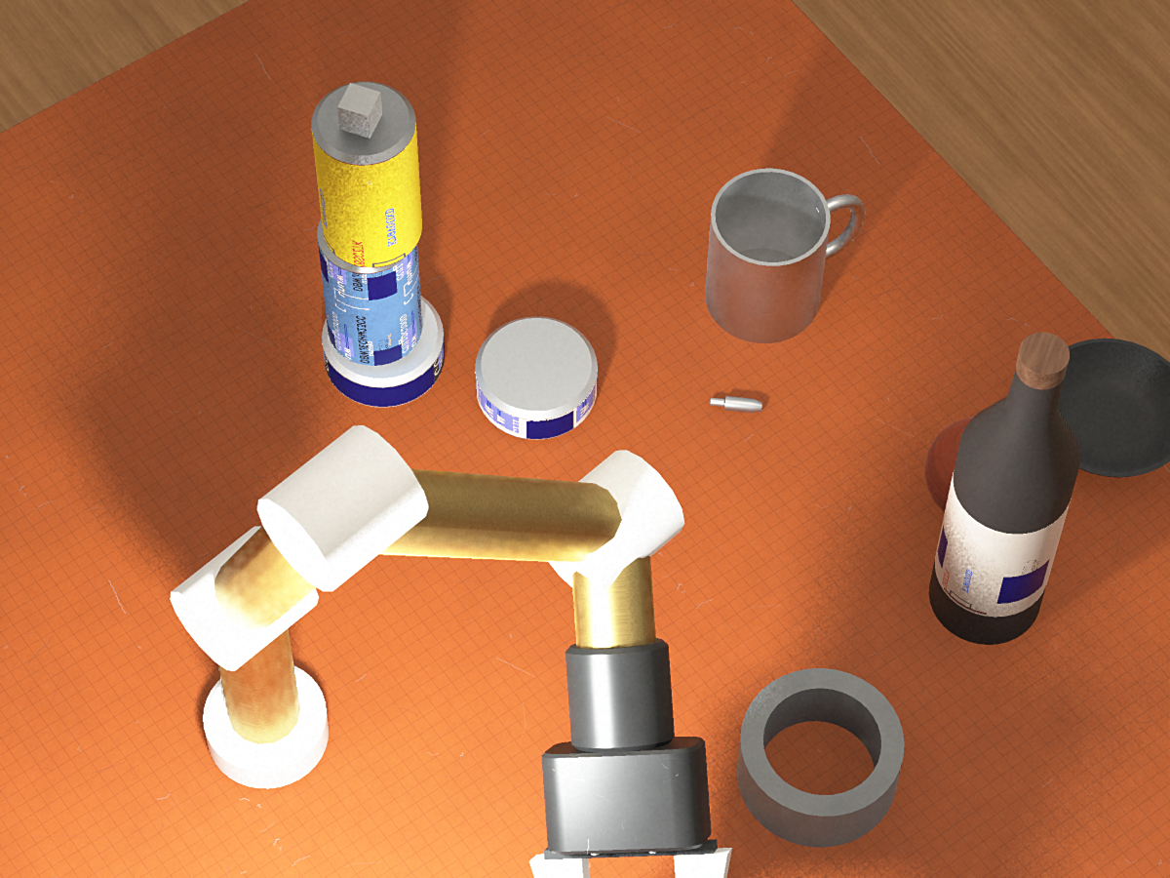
The bowl at pixel (1117, 407): less than 1 m from camera? (yes/no)
no
From where this photo was taken, how far away is the block at pixel (360, 110), in meters? Number only.
1.95
Tell me how far into the scene the spot at (529, 358) sits, measured from the camera. [meters] Number only.
2.18
Which of the spot at (1022, 73) or the can at pixel (369, 180) is the shorter distance from the camera?
can at pixel (369, 180)
Of the two, the spot at (443, 568) and the spot at (623, 495), which one is farther back?
spot at (443, 568)
What distance is the spot at (200, 644) from the camera at, in meters? Number only.
1.91
the depth at the spot at (424, 177), in meters? Number only.
2.30
How far is the spot at (261, 750) from where the picture was taken, in meters? Number only.
2.02
